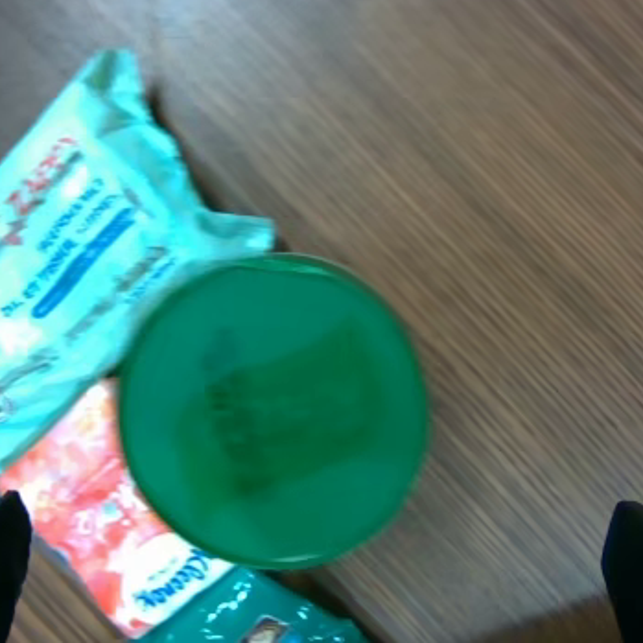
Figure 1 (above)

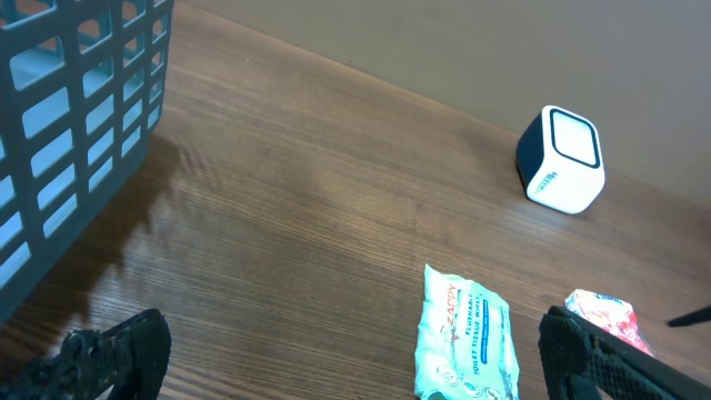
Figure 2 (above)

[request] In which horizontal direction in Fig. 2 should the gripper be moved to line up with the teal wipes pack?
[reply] Right.
